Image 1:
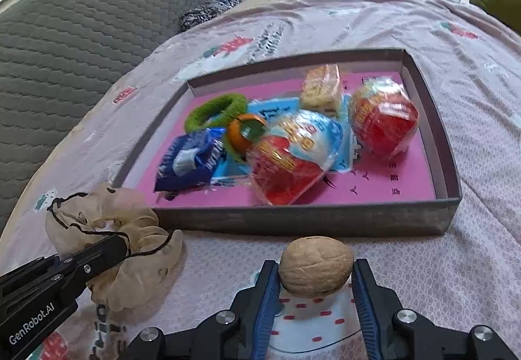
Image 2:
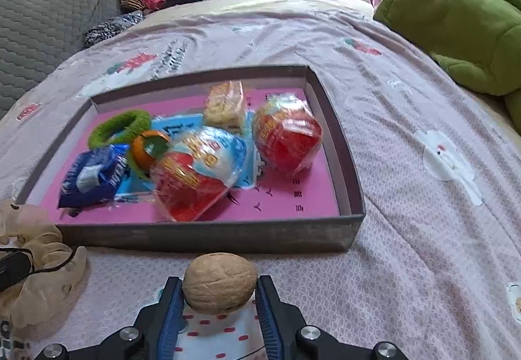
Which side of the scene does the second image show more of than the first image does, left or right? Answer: right
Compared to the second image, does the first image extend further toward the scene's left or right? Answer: left
